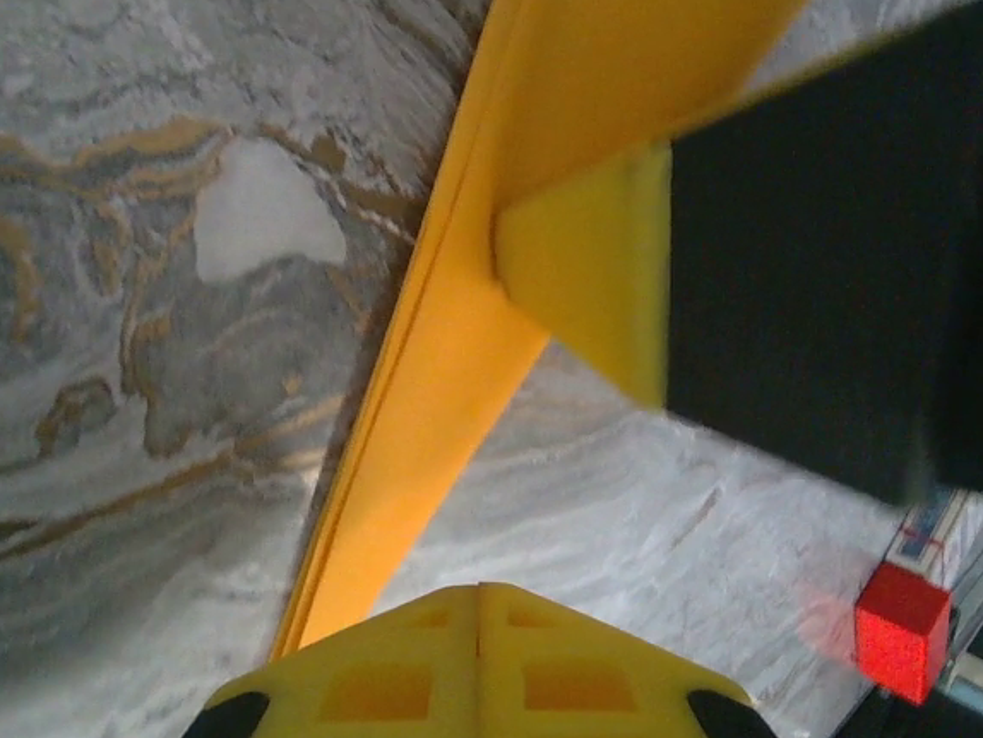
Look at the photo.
Operator: What forward advance puts the fingertips level with the red block?
Robot: Roughly 15.9 cm.
Operator: left or right of the jaws: the red block
Robot: The answer is right.
